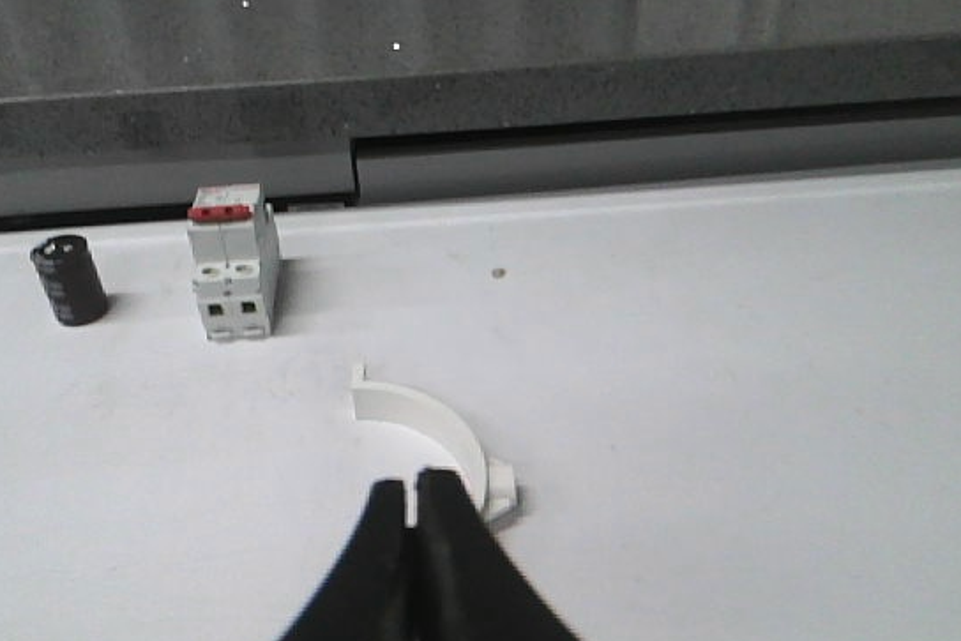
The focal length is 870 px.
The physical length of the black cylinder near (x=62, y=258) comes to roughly 5.1 centimetres.
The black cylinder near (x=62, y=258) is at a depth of 47.4 centimetres.
